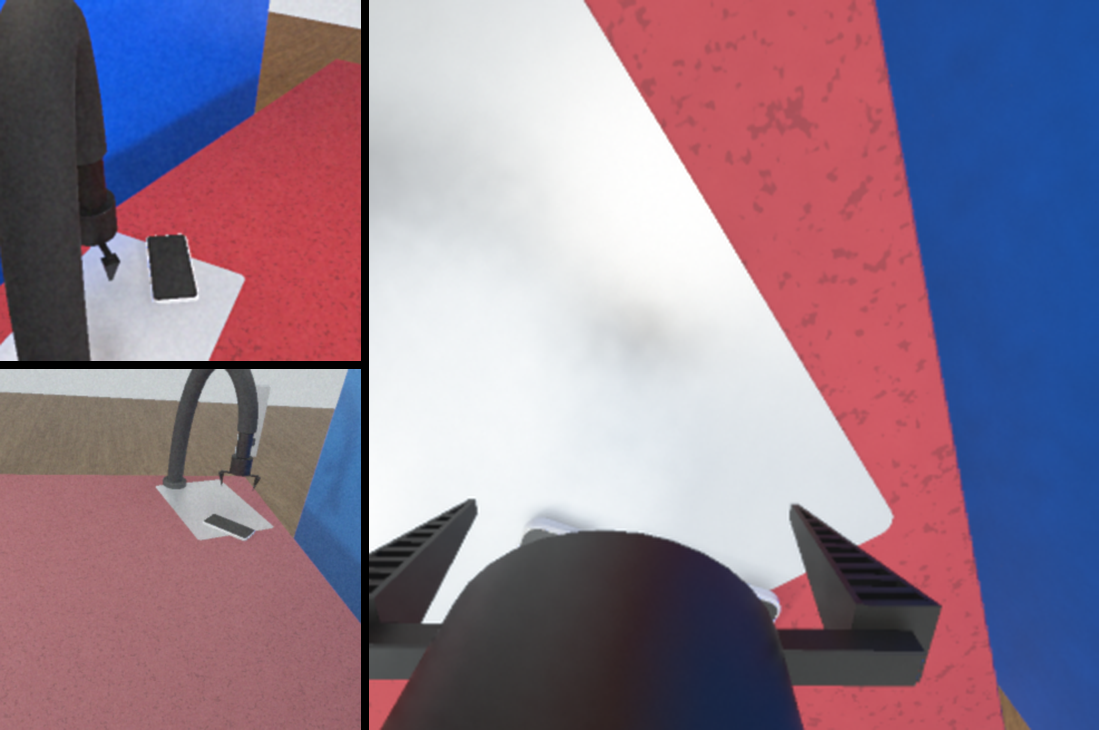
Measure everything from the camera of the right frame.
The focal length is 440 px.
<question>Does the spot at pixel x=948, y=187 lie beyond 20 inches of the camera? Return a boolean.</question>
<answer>true</answer>
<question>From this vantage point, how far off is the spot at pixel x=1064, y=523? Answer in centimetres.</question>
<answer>Depth: 77.4 centimetres.</answer>
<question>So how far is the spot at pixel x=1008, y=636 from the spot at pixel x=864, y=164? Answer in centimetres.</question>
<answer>Roughly 133.3 centimetres.</answer>
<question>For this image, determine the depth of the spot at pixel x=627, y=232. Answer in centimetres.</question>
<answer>About 18.1 centimetres from the camera.</answer>
